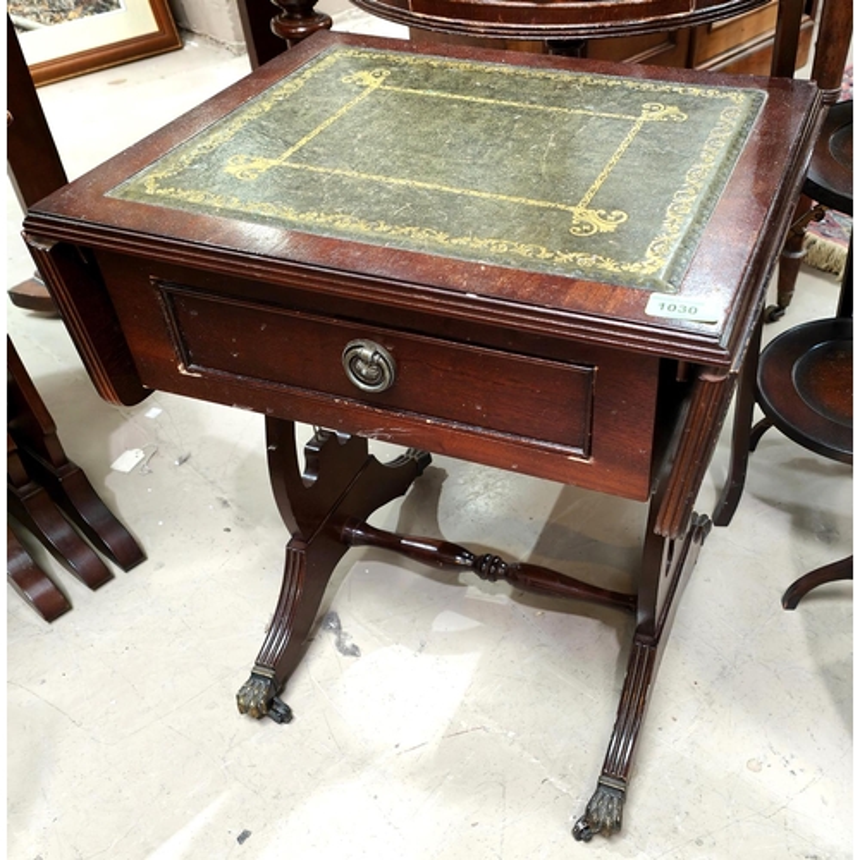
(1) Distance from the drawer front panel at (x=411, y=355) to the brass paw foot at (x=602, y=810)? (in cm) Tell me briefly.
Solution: ~44 cm
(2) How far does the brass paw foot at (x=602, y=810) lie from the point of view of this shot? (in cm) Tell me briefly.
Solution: 119 cm or so.
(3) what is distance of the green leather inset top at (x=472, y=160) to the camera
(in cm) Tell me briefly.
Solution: About 105 cm from the camera.
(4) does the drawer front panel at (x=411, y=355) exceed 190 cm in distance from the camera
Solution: Nope
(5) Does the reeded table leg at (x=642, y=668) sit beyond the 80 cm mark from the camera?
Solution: Yep
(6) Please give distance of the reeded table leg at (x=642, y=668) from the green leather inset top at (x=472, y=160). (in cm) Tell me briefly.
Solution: About 48 cm, straight-line.
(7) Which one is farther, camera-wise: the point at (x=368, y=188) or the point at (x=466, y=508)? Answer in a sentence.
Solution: It's the point at (x=466, y=508).
